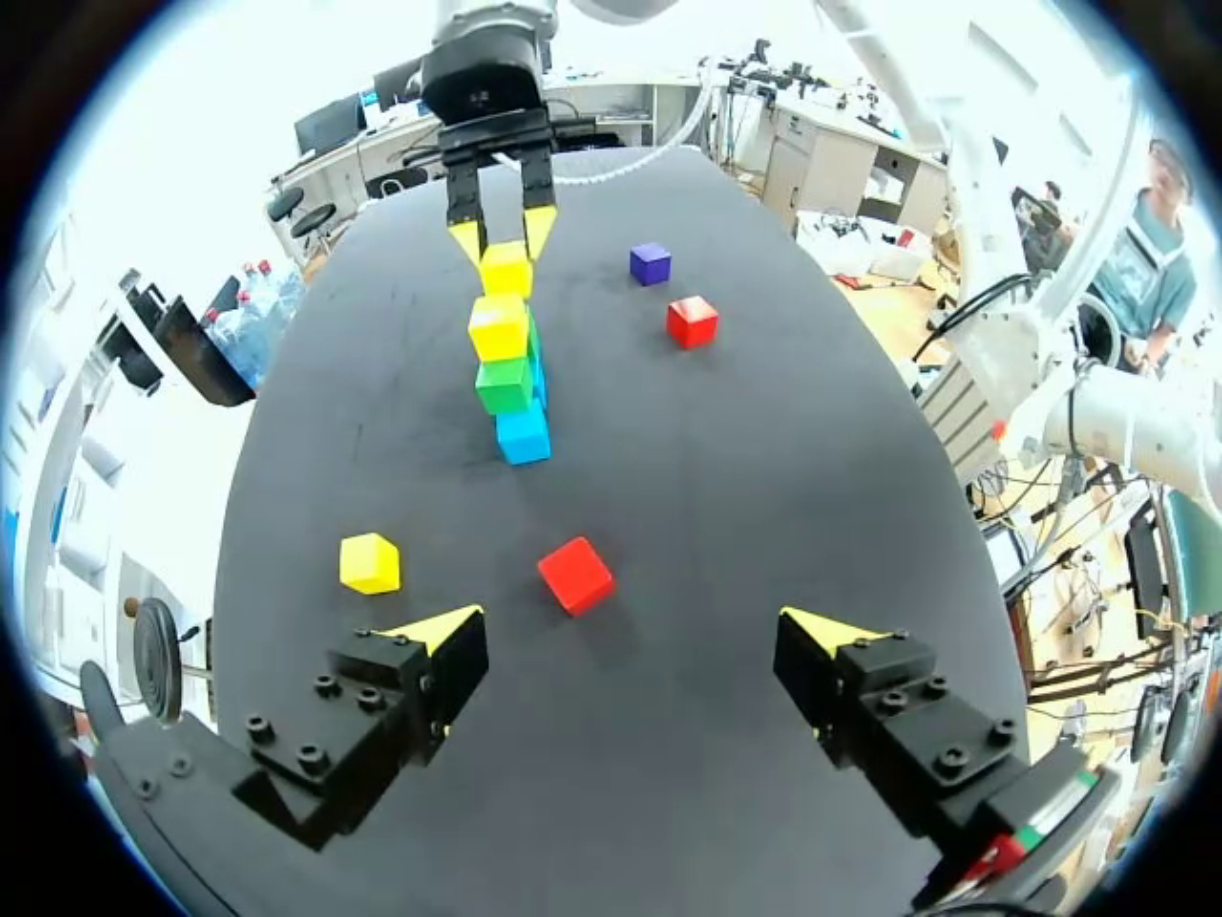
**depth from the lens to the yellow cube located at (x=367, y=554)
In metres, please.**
0.205 metres

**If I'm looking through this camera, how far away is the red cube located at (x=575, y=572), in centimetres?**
20.5 centimetres

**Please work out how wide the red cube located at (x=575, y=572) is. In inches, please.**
1.2 inches

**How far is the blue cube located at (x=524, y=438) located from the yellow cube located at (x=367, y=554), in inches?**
5.0 inches

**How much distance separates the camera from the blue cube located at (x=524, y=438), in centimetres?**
24.8 centimetres

